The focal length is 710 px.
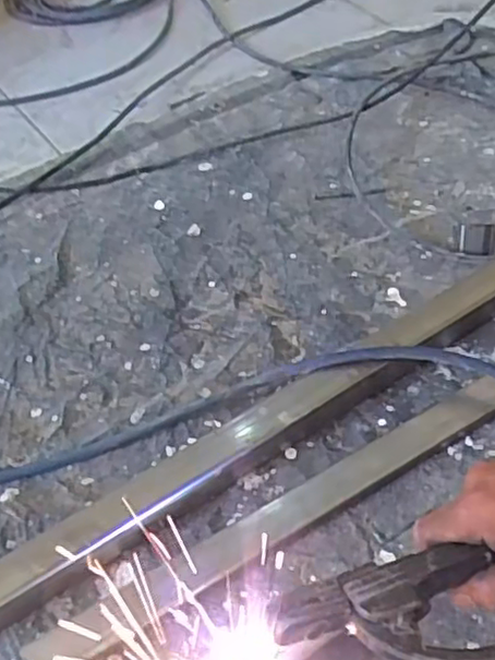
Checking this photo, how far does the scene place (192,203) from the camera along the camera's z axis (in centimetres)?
80.4

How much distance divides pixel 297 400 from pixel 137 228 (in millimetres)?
316

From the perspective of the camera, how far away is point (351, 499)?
0.545 m

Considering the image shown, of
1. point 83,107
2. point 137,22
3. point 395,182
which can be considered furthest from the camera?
point 137,22

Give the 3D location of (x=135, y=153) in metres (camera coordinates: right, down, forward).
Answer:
(-0.131, -0.209, 0.869)

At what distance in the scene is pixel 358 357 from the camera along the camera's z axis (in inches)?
22.86

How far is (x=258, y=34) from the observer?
1.023 m

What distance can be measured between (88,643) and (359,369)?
0.946 feet

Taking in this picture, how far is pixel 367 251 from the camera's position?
724mm

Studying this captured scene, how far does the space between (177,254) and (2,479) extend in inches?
11.18

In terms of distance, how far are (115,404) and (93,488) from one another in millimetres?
81

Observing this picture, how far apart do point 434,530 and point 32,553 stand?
284mm

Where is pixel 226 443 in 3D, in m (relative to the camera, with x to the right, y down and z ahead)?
(-0.017, 0.090, 0.560)

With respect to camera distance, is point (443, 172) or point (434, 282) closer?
point (434, 282)

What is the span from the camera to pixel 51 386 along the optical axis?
2.149 feet

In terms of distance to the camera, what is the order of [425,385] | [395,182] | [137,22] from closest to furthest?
[425,385]
[395,182]
[137,22]

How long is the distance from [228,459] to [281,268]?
24.3 cm

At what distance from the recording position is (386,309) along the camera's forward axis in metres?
0.673

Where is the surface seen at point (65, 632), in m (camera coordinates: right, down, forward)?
(-0.126, 0.210, 0.492)

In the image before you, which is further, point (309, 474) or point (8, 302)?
point (8, 302)

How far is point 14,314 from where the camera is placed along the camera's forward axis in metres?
0.707

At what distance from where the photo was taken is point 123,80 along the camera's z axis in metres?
0.980

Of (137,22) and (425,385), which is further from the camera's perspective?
(137,22)
